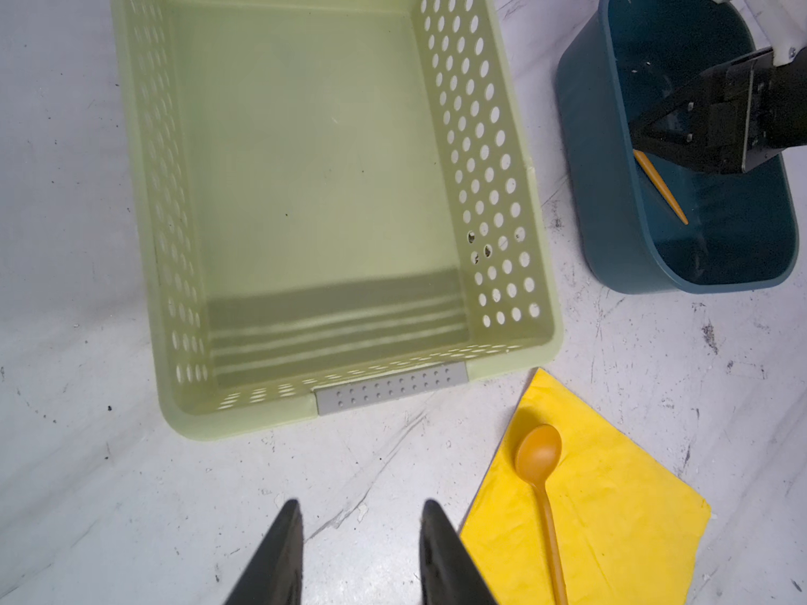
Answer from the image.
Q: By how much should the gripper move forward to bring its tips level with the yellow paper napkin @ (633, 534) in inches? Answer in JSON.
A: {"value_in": 5}
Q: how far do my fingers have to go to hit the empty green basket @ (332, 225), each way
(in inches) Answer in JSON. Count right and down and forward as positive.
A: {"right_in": -1, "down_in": -1, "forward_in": 8}
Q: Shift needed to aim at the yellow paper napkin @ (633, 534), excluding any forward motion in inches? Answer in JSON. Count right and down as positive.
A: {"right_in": 9, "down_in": 7}
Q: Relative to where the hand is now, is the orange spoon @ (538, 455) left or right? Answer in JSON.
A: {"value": "right"}
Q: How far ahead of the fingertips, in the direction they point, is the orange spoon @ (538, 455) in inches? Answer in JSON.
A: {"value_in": 5}
